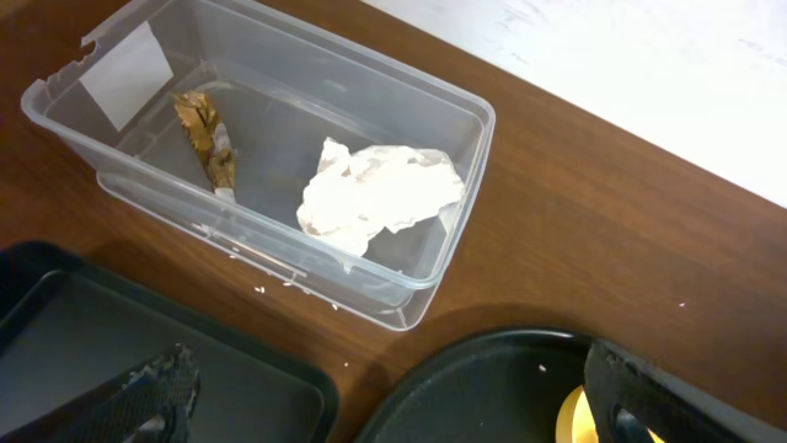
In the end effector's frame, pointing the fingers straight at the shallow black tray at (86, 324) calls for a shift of 24 cm left and 14 cm down.
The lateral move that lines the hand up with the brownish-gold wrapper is 19 cm left.
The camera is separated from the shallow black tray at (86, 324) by 31 cm.
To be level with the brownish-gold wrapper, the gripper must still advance 32 cm.
